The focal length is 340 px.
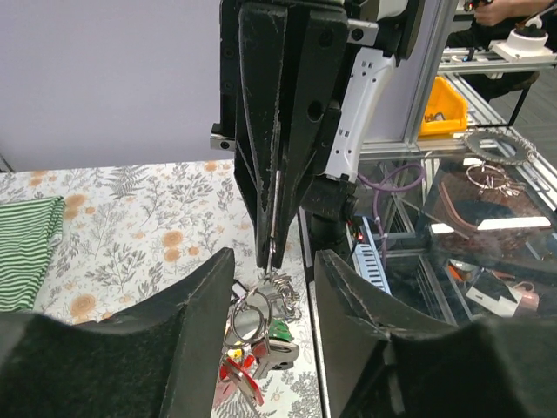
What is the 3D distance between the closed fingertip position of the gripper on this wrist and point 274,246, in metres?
0.019

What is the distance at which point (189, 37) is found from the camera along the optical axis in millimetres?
671

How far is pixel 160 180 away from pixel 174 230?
16.9cm

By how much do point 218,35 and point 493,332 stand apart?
74.8 cm

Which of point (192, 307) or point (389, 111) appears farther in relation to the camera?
point (389, 111)

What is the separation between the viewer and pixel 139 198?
0.727 m

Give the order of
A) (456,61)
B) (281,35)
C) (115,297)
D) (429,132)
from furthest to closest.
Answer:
(456,61), (429,132), (115,297), (281,35)

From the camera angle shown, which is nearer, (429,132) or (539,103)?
(429,132)

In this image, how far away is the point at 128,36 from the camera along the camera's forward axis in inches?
26.07

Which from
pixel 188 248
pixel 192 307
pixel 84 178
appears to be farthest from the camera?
pixel 84 178

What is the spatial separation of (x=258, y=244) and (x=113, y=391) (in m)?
0.114

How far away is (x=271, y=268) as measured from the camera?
7.02 inches

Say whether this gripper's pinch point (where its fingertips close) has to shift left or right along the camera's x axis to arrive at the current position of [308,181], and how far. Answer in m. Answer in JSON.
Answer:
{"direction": "right", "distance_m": 0.022}

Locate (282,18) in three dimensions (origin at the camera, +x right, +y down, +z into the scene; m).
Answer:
(0.001, -0.086, 0.149)

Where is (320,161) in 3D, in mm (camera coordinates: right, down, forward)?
(26, -34, 220)

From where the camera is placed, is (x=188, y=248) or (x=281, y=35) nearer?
(x=281, y=35)

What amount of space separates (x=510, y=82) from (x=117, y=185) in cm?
142.7

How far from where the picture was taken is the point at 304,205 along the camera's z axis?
1.788 ft

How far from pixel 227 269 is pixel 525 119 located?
3149 mm

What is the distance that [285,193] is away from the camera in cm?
16.7

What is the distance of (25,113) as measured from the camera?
760 millimetres

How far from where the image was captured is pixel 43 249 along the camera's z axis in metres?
0.612

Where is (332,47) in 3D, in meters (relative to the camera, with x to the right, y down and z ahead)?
(0.024, -0.077, 0.155)

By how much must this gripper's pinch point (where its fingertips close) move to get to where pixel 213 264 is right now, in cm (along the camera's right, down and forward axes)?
(-2.1, 0.0, -2.4)

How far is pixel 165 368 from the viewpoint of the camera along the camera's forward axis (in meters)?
0.074

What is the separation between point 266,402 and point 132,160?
2.222 ft

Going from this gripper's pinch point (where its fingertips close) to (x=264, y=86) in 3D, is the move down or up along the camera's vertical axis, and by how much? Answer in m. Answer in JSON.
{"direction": "up", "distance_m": 0.079}
